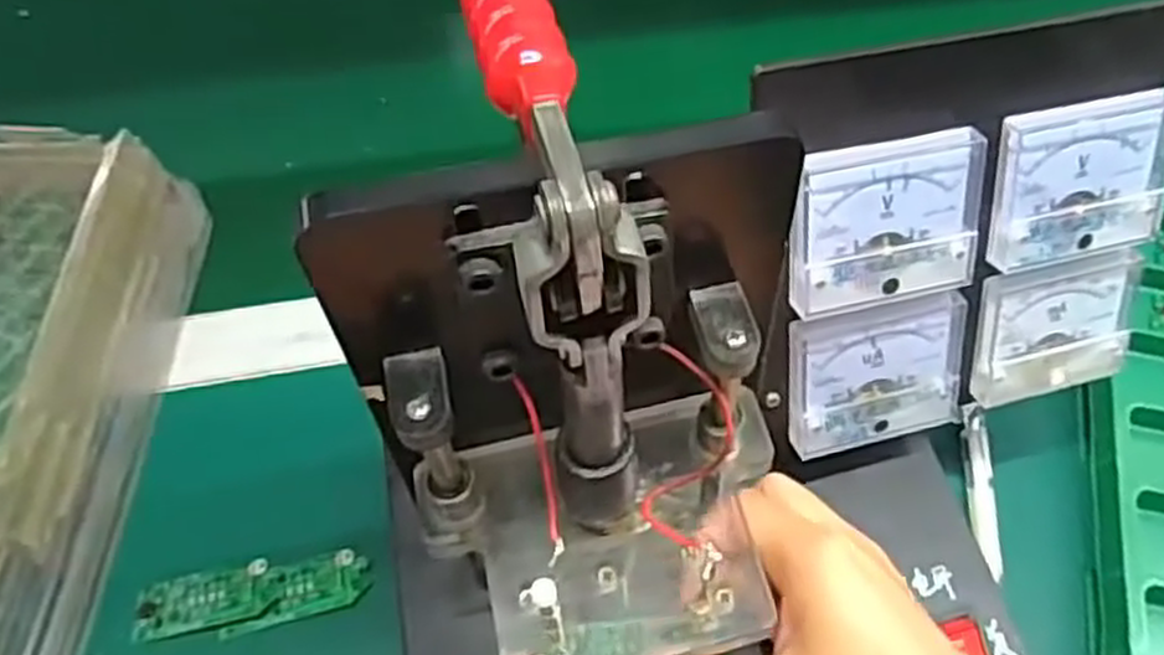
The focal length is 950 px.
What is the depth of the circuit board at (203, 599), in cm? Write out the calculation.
Edges: (134, 619), (274, 587)
Actual size ≈ 5.9 cm
Size in the image = sqrt((274 - 134)^2 + (619 - 587)^2) = 144 px
Distance = focal length * actual size / size in the image = 950 * 5.9 / 144 = 38.9 cm
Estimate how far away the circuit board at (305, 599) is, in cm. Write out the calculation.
Edges: (221, 629), (366, 592)
Actual size ≈ 6.2 cm
Size in the image = sqrt((366 - 221)^2 + (629 - 592)^2) = 150 px
Distance = focal length * actual size / size in the image = 950 * 6.2 / 150 = 39.3 cm
